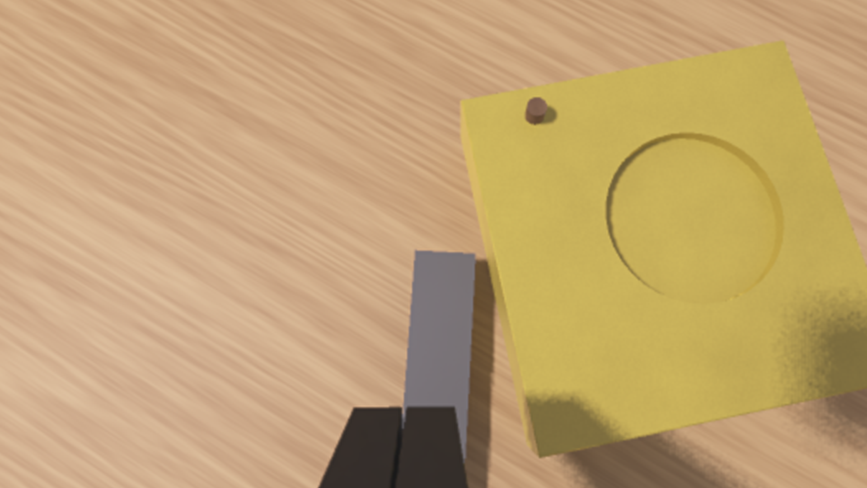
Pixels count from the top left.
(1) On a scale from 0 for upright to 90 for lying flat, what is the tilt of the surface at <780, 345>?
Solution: 90 deg
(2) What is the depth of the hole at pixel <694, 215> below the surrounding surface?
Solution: 0.5 centimeters
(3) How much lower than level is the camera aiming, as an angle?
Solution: 77 deg
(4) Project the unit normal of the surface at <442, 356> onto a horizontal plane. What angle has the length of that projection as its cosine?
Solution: 90 deg
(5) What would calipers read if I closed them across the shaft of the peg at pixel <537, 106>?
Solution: 0.6 centimeters
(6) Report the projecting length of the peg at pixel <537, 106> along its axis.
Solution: 0.6 centimeters
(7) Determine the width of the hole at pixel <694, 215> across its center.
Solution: 5.3 centimeters
